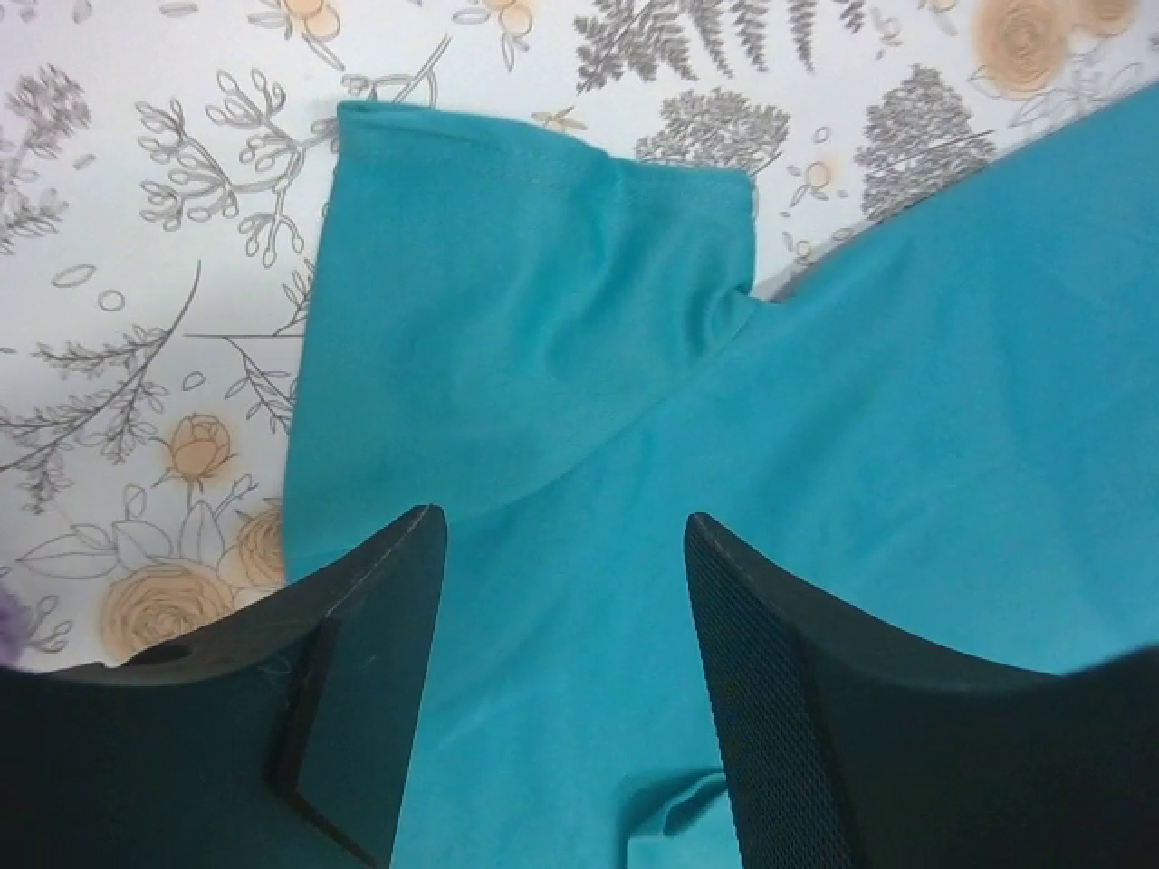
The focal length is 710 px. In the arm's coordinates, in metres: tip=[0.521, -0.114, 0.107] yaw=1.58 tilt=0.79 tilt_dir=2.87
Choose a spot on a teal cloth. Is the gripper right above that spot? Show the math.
Teal cloth: pixel (540, 353)
Spot straight below the gripper: (495, 466)
Error right in the image ~ 0.015 m
Error up in the image ~ 0.035 m
Image right, in the arm's axes = (cos(yaw), sin(yaw)) = (cos(1.58), sin(1.58)) = (-0.009, 1.000)
Image up, in the arm's axes = (-sin(yaw), cos(yaw)) = (-1.000, -0.009)
Move = error right * image right + error up * image up = 0.015 * (-0.009, 1.000) + 0.035 * (-1.000, -0.009) = (-0.035, 0.015) m
New position = tip + move = (0.521, -0.114) + (-0.035, 0.015) = (0.486, -0.099) m
Length of the move = sqrt((-0.035)**2 + 0.015**2) = 0.038 m
Lined up (within 0.02 m)? 0.038 >= 0.02, so no
